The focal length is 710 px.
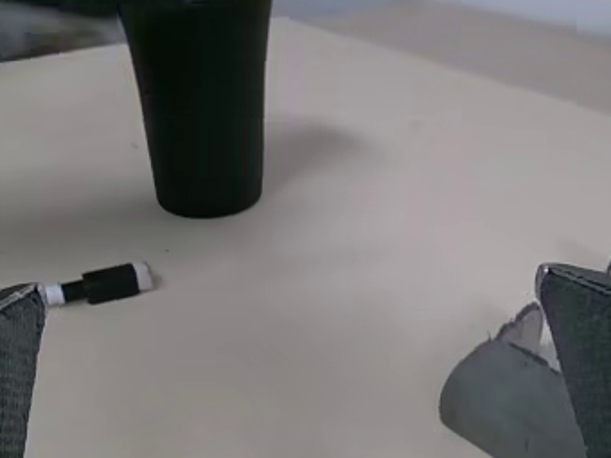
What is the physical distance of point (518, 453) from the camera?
225 millimetres

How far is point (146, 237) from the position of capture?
37.4cm

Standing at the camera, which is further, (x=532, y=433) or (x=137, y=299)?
(x=137, y=299)

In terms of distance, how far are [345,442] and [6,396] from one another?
177 mm

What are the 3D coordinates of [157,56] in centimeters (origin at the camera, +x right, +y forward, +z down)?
(-7.1, 33.8, -8.2)

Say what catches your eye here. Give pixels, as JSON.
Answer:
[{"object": "cup", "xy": [203, 90]}]

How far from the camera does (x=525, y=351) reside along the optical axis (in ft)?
0.751

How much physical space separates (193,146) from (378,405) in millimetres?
174

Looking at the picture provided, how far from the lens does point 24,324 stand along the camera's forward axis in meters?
0.088

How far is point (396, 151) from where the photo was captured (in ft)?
1.539

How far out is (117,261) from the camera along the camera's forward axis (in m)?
0.353

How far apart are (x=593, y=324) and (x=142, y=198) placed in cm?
35.2

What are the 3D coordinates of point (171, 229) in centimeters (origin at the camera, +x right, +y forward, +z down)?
(-7.3, 38.2, 0.0)

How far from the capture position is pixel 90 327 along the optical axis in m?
0.301

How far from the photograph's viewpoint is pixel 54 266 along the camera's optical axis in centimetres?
34.7

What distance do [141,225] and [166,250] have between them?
0.034m
